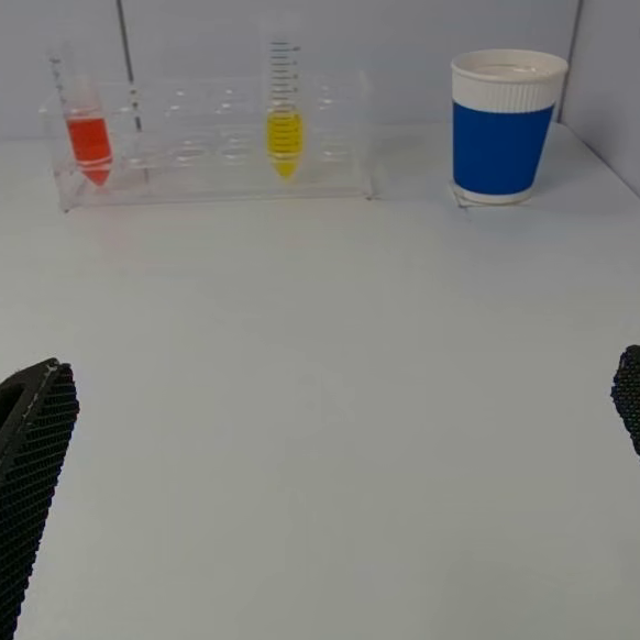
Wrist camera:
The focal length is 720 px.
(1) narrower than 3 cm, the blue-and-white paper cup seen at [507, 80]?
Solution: Nope
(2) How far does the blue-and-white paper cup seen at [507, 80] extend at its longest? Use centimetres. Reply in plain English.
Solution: Based on the photo, the length of the blue-and-white paper cup seen at [507, 80] is estimated at 10.7 cm.
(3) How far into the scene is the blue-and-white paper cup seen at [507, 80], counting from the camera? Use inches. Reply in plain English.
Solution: The blue-and-white paper cup seen at [507, 80] is at a depth of 18.0 in.
